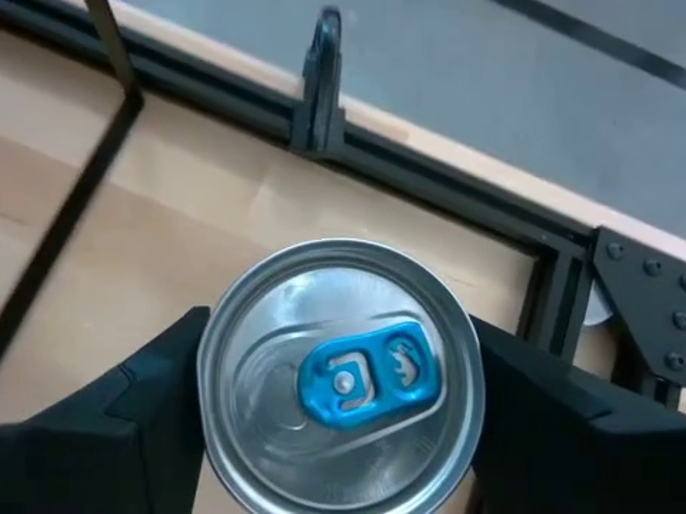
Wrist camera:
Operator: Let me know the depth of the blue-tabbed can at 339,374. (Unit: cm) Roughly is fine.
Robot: 8 centimetres
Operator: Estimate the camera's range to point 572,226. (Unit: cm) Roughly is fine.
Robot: 25 centimetres
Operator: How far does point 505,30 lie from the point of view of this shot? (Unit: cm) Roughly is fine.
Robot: 107 centimetres
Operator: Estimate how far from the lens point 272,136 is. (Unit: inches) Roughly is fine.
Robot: 9 inches
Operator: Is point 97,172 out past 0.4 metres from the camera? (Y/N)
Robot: N
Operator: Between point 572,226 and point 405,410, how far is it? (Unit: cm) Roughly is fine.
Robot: 20 centimetres
